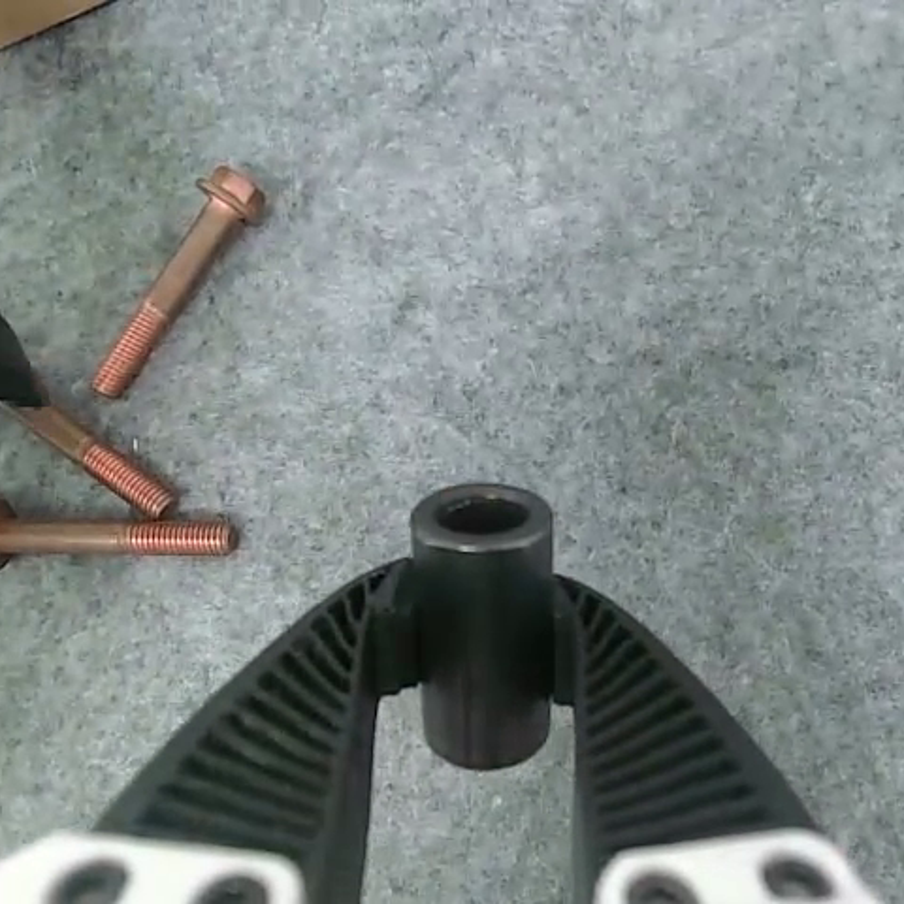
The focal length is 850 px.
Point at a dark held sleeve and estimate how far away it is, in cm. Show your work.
Position in the image: (483, 661)
Edge pixels: (465, 484), (465, 767)
Apparent span = 767 - 484 = 283 px
True span: about 4.2 cm
Distance from the camera = focal length * true span / apparent span = 850 * 4.2 / 283 = 12.6 cm
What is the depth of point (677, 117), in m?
0.26
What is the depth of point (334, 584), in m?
0.23
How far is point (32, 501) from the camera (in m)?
0.25
